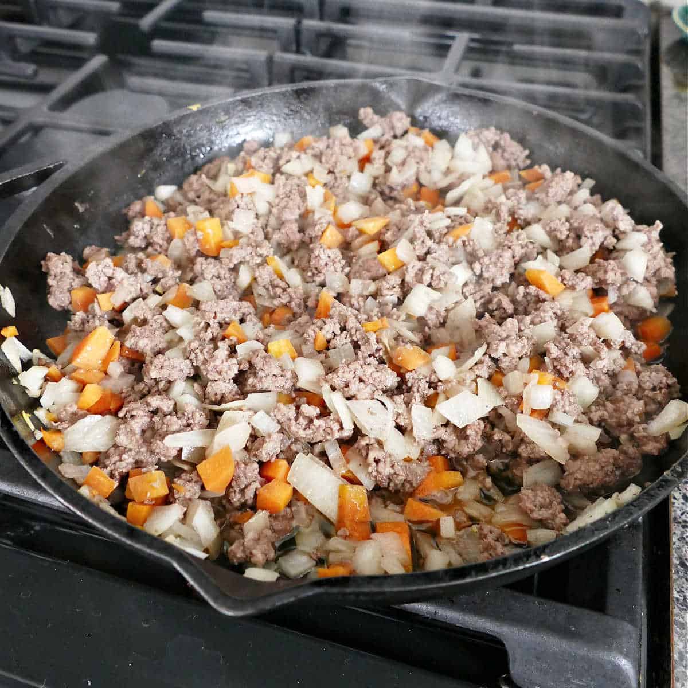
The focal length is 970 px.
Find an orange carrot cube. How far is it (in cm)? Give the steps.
Position in the image: (217, 470)
Endpoints: (209, 489), (227, 446)
Size in the image = sqrt((227 - 209)**2 + (489 - 446)**2) = 47 px
Actual size ~ 1.9 cm
Depth = focal length * actual size / size in the image = 970 * 1.9 / 47 = 39.2 cm
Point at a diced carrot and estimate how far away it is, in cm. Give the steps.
Position in the image: (354, 512)
Endpoints: (350, 485), (357, 539)
Size in the image = sqrt((357 - 350)**2 + (539 - 485)**2) = 54 px
Actual size ~ 2.2 cm
Depth = focal length * actual size / size in the image = 970 * 2.2 / 54 = 39.5 cm
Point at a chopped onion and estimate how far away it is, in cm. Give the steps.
Position in the image: (316, 484)
Endpoints: (295, 458), (336, 519)
Size in the image = sqrt((336 - 295)**2 + (519 - 458)**2) = 73 px
Actual size ~ 3.0 cm
Depth = focal length * actual size / size in the image = 970 * 3.0 / 73 = 39.9 cm
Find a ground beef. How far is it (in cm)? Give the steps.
Position in the image: (544, 505)
Endpoints: (523, 488), (565, 524)
Size in the image = sqrt((565 - 523)**2 + (524 - 488)**2) = 55 px
Actual size ~ 2.2 cm
Depth = focal length * actual size / size in the image = 970 * 2.2 / 55 = 38.8 cm
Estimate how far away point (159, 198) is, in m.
0.527
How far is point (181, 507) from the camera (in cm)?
39.1
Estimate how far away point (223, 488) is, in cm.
39.7
